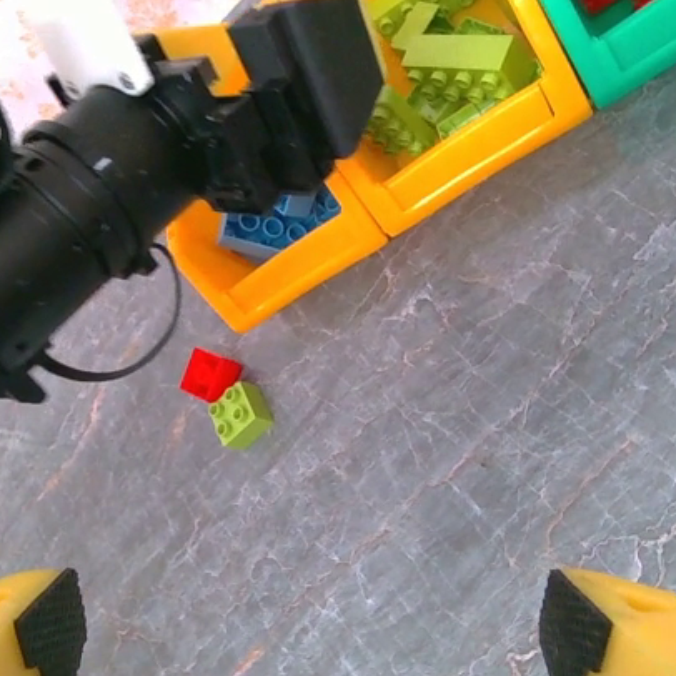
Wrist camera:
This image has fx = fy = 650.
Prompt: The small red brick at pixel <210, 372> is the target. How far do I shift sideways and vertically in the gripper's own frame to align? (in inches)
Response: To line the gripper up with the small red brick at pixel <210, 372> in its own frame, it should move 2.6in to the left and 5.2in down.

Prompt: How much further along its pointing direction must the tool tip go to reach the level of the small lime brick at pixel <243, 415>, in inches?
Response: About 11.2in along the axis.

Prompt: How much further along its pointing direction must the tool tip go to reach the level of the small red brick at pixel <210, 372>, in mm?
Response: About 323mm.

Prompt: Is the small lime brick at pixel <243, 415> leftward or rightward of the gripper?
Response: Confirmed: left.

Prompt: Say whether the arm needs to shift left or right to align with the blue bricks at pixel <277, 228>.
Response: My answer: left.

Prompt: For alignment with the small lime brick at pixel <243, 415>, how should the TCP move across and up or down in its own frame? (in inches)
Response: Aligning the claw with the small lime brick at pixel <243, 415> in gripper coordinates takes 1.6in to the left and 5.6in down.

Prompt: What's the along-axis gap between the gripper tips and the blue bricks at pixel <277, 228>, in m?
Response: 0.334m ahead.

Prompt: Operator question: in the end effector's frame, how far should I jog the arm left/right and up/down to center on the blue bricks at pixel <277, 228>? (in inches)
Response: To line the gripper up with the blue bricks at pixel <277, 228> in its own frame, it should move 0.8in to the left and 1.4in down.

